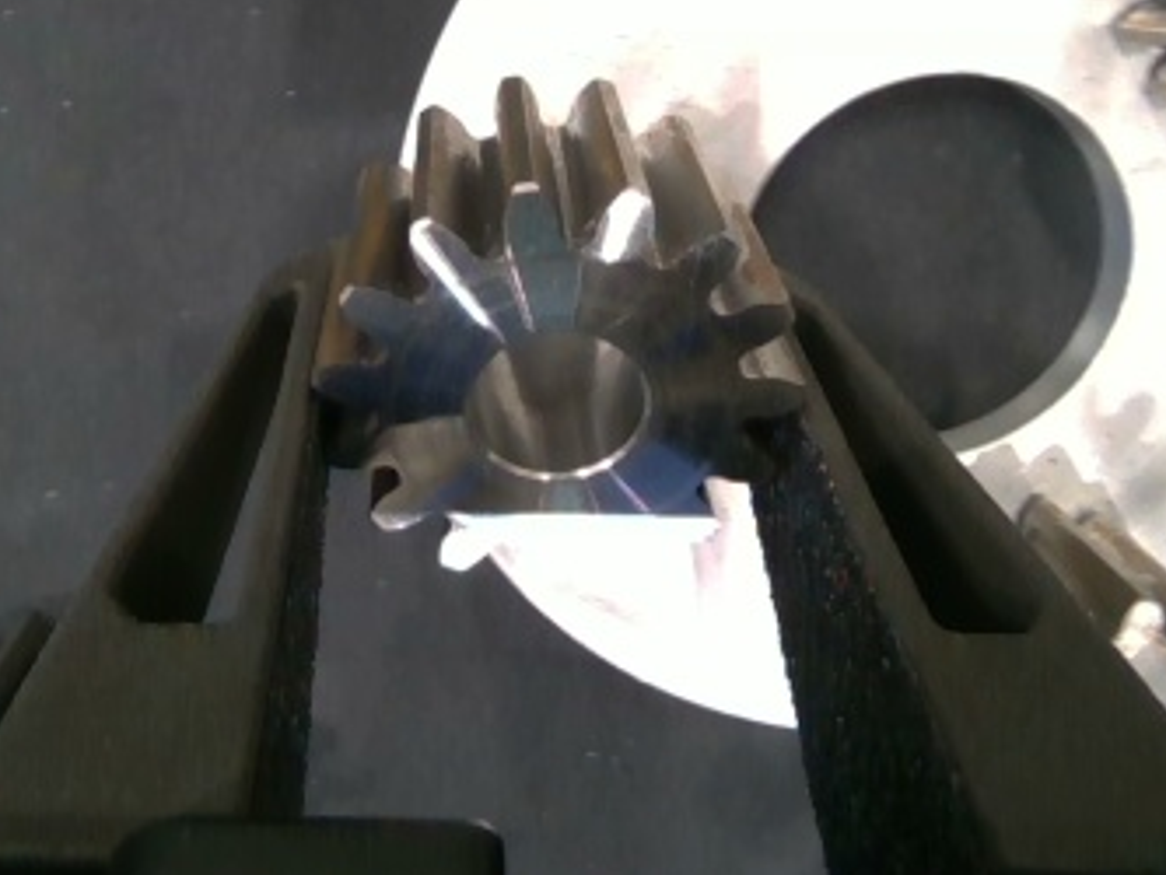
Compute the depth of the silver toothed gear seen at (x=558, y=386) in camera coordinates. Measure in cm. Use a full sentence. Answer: The estimated depth of the silver toothed gear seen at (x=558, y=386) from the camera is 10.0 cm.
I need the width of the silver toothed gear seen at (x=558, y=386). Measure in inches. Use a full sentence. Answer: In reality, the silver toothed gear seen at (x=558, y=386) is 1.5 in wide.
